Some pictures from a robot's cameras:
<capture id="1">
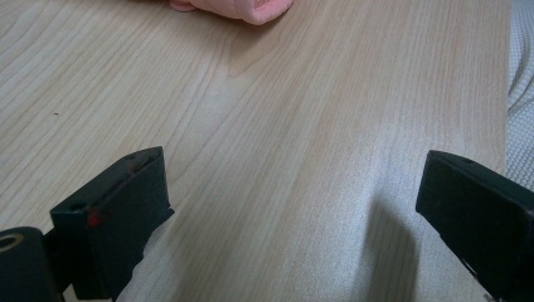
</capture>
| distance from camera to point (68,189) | 108 mm |
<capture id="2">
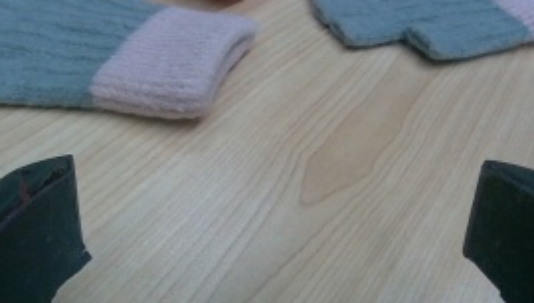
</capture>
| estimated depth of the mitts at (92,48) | 203 mm |
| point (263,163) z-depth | 171 mm |
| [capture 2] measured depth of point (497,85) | 225 mm |
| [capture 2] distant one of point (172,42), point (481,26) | point (481,26) |
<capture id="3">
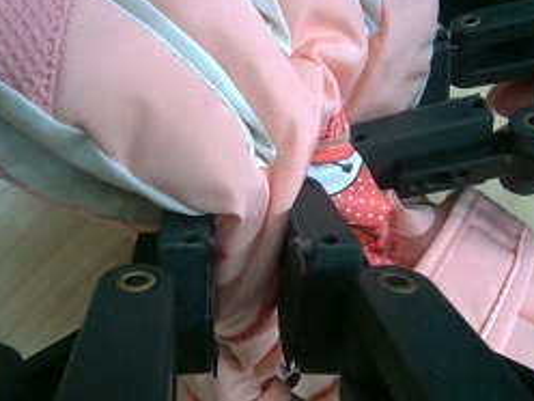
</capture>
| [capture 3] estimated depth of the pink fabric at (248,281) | 93 mm |
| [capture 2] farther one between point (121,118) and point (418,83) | point (418,83) |
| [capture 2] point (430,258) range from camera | 146 mm |
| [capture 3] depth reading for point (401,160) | 102 mm |
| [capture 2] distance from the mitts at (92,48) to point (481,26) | 209 mm |
